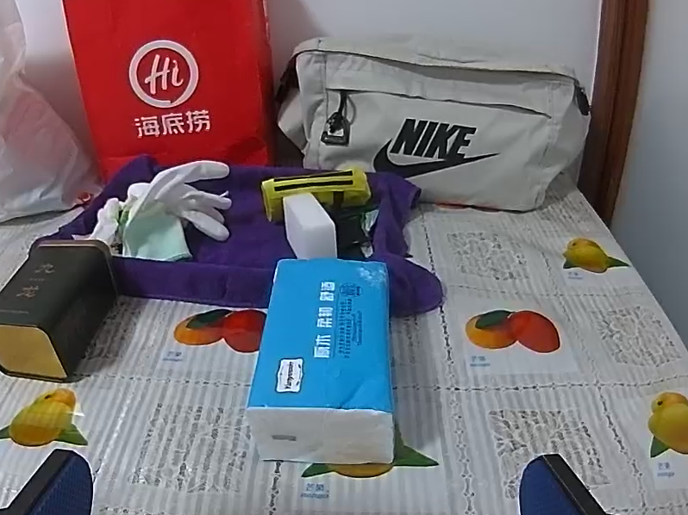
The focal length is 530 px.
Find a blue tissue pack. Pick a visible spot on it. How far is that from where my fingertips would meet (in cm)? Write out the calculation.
Where the fingertips would meet: at (311, 453), depth ~ 12.9 cm
Blue tissue pack: at (322, 380), depth ~ 32.3 cm
Forward = object depth - fingertip depth = 32.3 - 12.9 = 19.4 cm
Right of the fingertips ~ 0.8 cm
Down from the fingertips ~ 0.8 cm
Total distance = sqrt(forward**2 + right**2 + down**2) = sqrt(19.4**2 + 0.8**2 + 0.8**2) = 19.4 cm
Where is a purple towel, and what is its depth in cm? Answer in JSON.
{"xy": [231, 275], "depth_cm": 45.8}
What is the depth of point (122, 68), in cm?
56.5
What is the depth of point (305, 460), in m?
0.341
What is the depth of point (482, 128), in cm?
55.4
